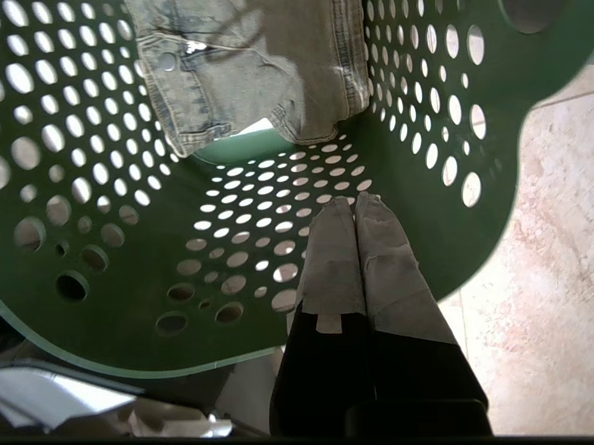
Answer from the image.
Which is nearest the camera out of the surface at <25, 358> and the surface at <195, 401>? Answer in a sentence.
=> The surface at <25, 358> is in front.
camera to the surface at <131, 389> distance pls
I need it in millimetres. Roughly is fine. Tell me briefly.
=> 350 millimetres from the camera.
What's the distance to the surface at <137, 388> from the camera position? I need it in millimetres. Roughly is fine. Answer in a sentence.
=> It's 354 millimetres away.
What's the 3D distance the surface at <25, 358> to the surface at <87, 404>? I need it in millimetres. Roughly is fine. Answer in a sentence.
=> I'd say 62 millimetres.
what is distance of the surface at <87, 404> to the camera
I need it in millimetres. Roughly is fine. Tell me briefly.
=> Looks like 341 millimetres.
